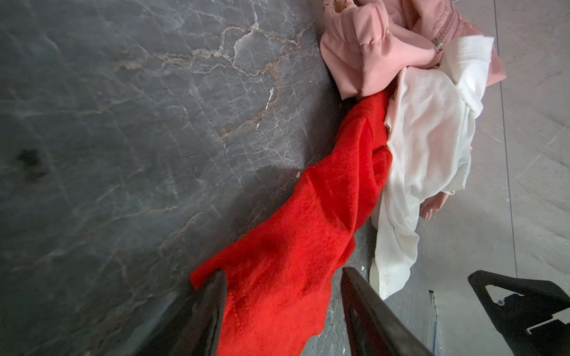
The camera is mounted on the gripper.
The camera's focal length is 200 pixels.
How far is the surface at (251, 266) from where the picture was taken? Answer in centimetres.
The camera is 9.6 cm from the surface at (251, 266).
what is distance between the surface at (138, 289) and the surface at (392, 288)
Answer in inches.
I get 10.9 in.
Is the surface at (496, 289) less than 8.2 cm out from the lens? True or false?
False
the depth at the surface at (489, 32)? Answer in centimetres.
Roughly 42.1 cm.
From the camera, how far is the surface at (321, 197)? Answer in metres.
I'd estimate 0.126 m.
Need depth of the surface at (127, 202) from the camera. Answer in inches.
It's about 2.9 in away.
